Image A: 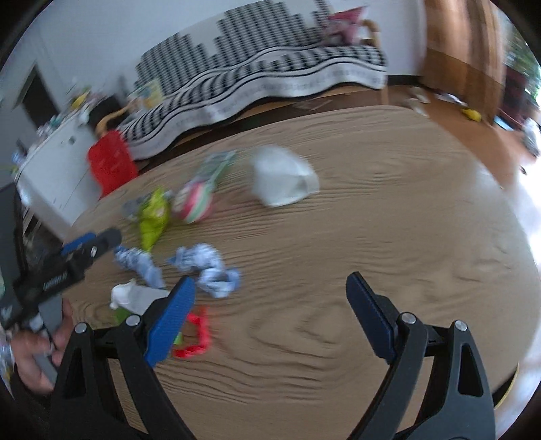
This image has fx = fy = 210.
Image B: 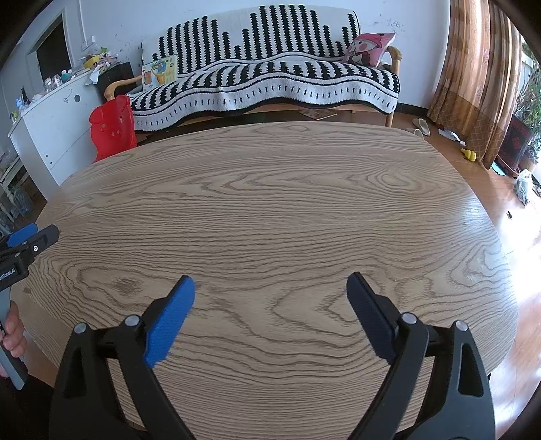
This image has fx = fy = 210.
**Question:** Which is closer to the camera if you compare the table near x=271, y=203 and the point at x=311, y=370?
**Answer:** The point at x=311, y=370, I think.

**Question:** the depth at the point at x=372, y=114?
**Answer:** The point at x=372, y=114 sits about 147.8 centimetres away.

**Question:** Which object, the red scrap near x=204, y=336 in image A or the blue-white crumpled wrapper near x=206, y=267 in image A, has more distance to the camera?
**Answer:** My answer is the blue-white crumpled wrapper.

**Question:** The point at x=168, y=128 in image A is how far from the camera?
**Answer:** Maybe 87.9 centimetres.

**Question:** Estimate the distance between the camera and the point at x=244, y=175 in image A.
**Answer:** 32.2 centimetres, roughly.

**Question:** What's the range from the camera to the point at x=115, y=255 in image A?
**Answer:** The point at x=115, y=255 in image A sits about 25.4 centimetres away.

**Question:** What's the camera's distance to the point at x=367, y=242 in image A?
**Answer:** 20.0 centimetres, roughly.

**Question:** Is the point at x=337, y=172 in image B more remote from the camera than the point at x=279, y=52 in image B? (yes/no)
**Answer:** No

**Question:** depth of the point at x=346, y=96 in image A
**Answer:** Close to 138.2 centimetres.

